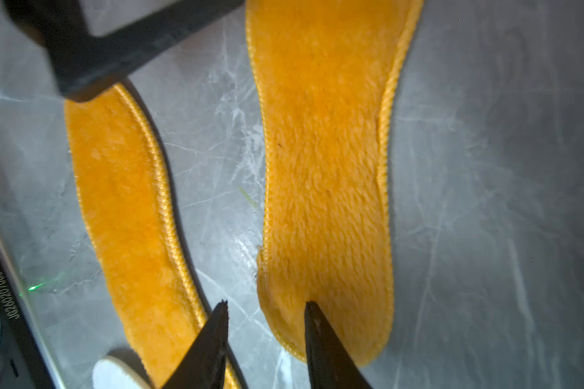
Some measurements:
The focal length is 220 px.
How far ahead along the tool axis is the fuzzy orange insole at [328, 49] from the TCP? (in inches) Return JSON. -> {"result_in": 2.1}
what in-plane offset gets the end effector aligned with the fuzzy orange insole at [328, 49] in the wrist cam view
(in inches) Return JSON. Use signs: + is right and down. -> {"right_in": 1.1, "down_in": -3.8}
